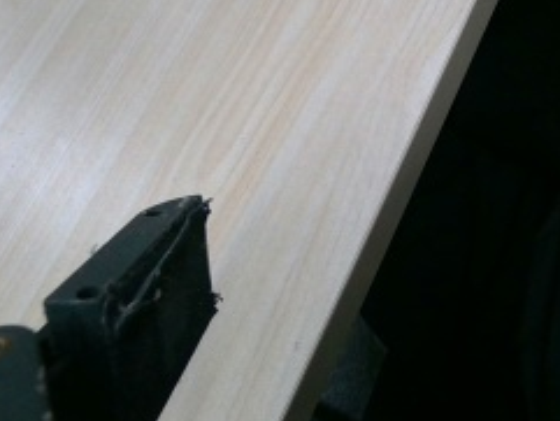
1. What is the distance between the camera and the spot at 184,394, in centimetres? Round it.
It's about 15 centimetres away.
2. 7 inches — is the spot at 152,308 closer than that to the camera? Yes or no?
Yes.
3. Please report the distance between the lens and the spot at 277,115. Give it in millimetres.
It's roughly 167 millimetres from the lens.
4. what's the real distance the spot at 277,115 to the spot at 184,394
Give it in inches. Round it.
Estimated: 3 inches.
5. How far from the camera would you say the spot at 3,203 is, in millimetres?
I'd estimate 220 millimetres.
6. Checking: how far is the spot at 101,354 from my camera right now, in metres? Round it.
0.07 metres or so.
